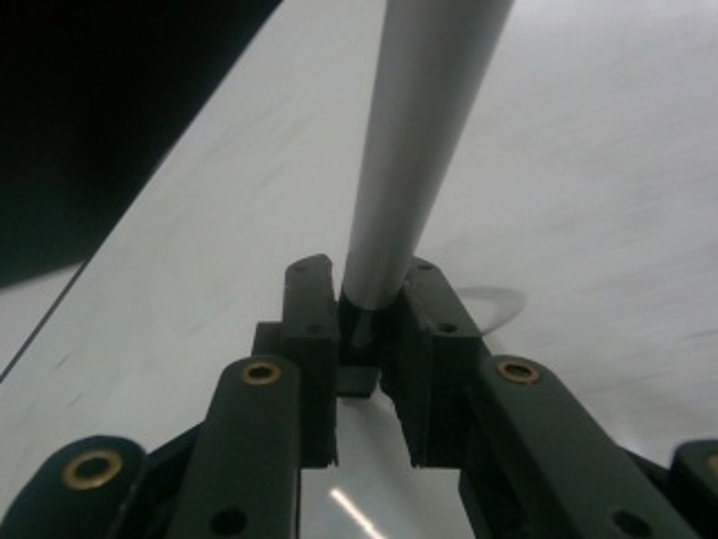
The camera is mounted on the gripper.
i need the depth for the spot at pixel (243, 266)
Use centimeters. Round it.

16

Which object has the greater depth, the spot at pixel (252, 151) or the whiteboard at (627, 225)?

spot at pixel (252, 151)

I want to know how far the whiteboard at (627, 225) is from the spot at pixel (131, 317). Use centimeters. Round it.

16

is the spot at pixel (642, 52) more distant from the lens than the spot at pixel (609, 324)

Yes

